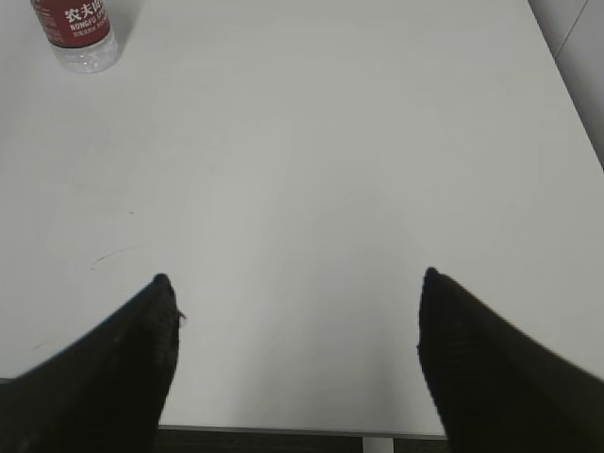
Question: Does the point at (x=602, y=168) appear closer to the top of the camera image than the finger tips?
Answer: yes

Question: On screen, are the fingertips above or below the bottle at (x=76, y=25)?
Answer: below

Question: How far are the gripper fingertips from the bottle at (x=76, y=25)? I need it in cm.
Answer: 42.6 cm

